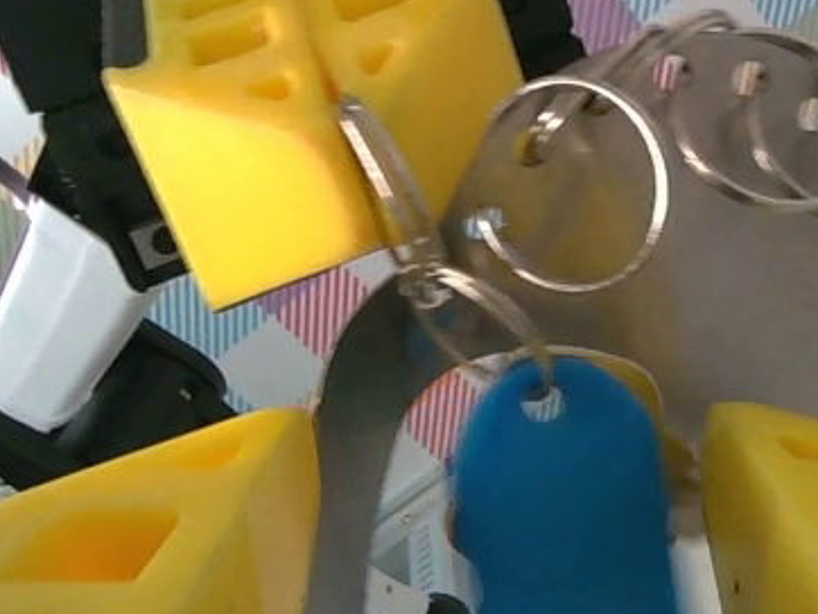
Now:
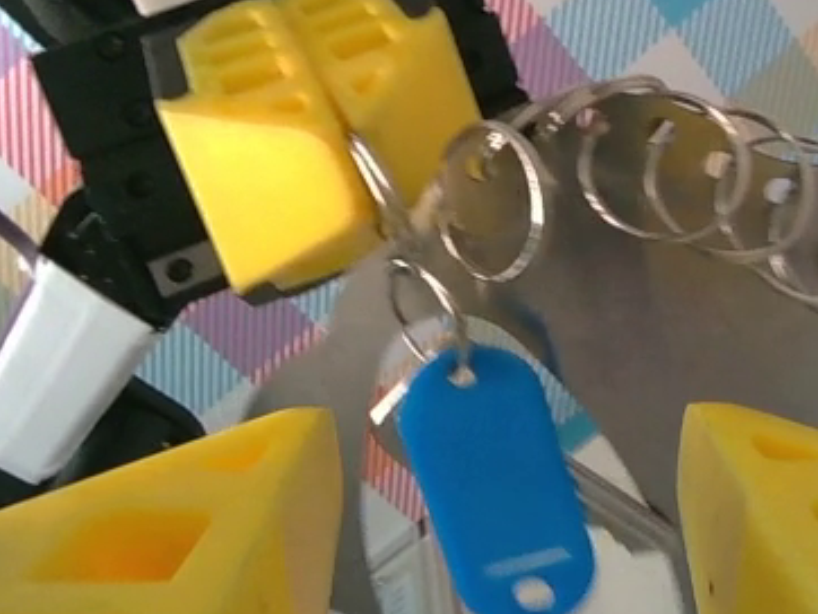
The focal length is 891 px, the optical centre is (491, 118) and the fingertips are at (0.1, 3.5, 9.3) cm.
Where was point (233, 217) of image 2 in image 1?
[204, 228]
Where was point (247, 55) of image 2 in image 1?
[227, 6]
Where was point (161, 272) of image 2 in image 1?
[145, 242]
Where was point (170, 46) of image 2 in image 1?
out of view
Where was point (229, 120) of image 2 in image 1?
[193, 106]
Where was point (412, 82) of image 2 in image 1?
[437, 52]
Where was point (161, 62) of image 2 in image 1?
[120, 11]
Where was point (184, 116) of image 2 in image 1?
[138, 94]
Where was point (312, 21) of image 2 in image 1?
out of view
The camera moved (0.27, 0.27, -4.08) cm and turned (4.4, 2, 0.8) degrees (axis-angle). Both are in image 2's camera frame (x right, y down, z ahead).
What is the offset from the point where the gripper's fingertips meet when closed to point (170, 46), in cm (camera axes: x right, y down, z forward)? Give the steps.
Match in image 1: out of view, so can't triangulate
Depth ≈ 16.7 cm
Right of the camera = (x − centre x) × depth / focal length = (170 − 491) × 16.7 / 891 = -6.0 cm
Down from the camera = (y − centre y) × depth / focal length = (46 − 118) × 16.7 / 891 = -1.3 cm
From the fingertips = (right, down, depth) − fingertips = (-6.0, -1.3, 16.7) − (0.1, 3.5, 9.3) = (-6.1, -4.8, 7.4) cm
Between the fingers? no
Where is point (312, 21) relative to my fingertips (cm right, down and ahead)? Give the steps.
Match in image 1: out of view, so can't triangulate
Depth ≈ 16.7 cm
Right of the camera = (x − centre x) × depth / focal length = (312 − 491) × 16.7 / 891 = -3.4 cm
Down from the camera = (y − centre y) × depth / focal length = (21 − 118) × 16.7 / 891 = -1.8 cm
From the fingertips = (right, down, depth) − fingertips = (-3.4, -1.8, 16.7) − (0.1, 3.5, 9.3) = (-3.5, -5.3, 7.4) cm
Between the fingers? no
